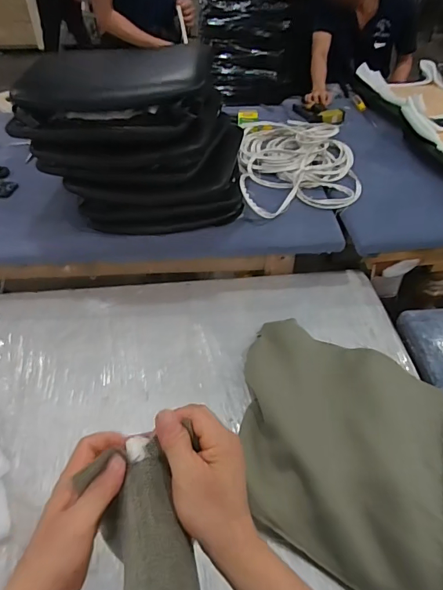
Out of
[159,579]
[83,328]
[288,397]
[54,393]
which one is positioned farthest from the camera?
[83,328]

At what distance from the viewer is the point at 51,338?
41.55 inches

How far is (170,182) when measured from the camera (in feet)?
3.332

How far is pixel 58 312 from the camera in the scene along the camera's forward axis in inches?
44.00

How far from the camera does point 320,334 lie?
1.035 metres

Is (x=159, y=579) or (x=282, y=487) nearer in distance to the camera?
(x=159, y=579)

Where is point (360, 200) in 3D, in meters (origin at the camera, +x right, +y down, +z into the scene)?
(0.396, -0.270, 1.208)

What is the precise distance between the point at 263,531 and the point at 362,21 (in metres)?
1.784

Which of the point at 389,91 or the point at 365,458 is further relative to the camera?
the point at 389,91

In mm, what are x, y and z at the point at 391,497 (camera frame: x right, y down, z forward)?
(290, 346, 724)

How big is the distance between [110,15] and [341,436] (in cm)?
161.4

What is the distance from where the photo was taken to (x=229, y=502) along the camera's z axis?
35.8cm

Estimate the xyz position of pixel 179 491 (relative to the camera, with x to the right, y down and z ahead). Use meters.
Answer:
(-0.036, 0.169, 0.364)

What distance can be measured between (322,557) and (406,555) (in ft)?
0.426

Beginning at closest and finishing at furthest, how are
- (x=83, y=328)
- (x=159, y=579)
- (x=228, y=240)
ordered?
(x=159, y=579) → (x=83, y=328) → (x=228, y=240)

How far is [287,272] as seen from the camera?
1.198m

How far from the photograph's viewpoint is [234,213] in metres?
1.149

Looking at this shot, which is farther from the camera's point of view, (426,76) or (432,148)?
(426,76)

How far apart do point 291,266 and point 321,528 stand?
67.6cm

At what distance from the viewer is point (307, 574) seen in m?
0.705

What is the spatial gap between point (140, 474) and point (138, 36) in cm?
169.7

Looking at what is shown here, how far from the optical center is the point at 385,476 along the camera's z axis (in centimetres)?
74.6

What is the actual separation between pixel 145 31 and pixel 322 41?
0.710 metres
